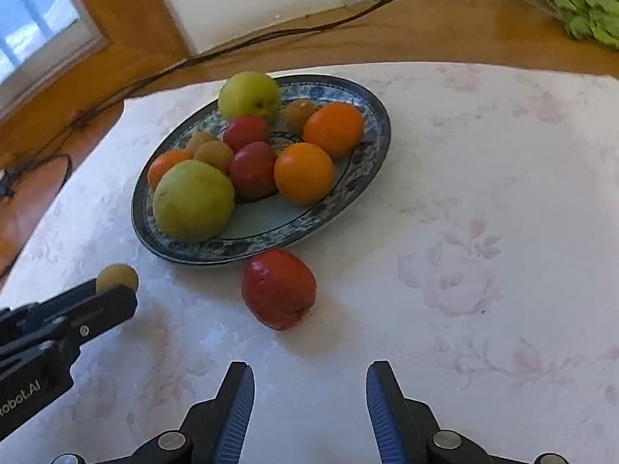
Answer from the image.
### Is it false or true that the tan fruit at pixel (116, 277) lies on the side of the red apple opposite the right?
true

### If the arm must stay on the far side of the tan fruit at pixel (116, 277) from the red apple, which side of the tan fruit at pixel (116, 277) should it be on, right or left?
left

